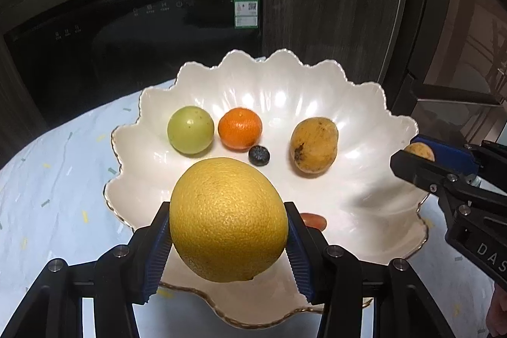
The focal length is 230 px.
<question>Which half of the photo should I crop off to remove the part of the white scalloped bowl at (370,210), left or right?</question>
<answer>right</answer>
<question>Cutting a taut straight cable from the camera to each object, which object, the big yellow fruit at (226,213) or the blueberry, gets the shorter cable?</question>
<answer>the big yellow fruit</answer>
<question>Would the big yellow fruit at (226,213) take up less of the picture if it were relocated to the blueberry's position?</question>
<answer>yes</answer>
